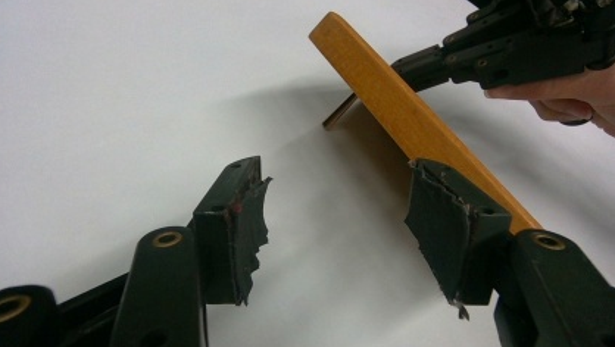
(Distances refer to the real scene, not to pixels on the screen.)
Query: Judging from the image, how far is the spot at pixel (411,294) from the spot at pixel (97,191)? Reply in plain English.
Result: The vector from the spot at pixel (411,294) to the spot at pixel (97,191) has a length of 7.2 in.
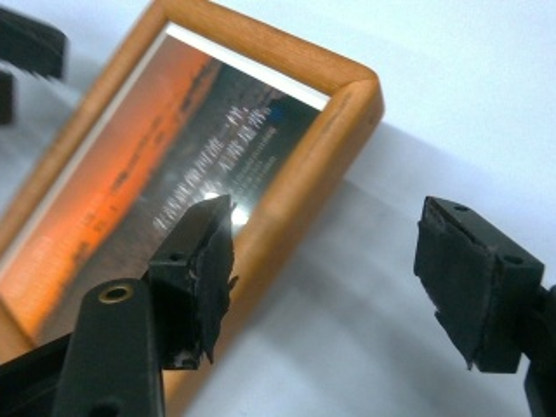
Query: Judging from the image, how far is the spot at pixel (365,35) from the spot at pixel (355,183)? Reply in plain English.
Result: The vector from the spot at pixel (365,35) to the spot at pixel (355,183) has a length of 3.9 in.
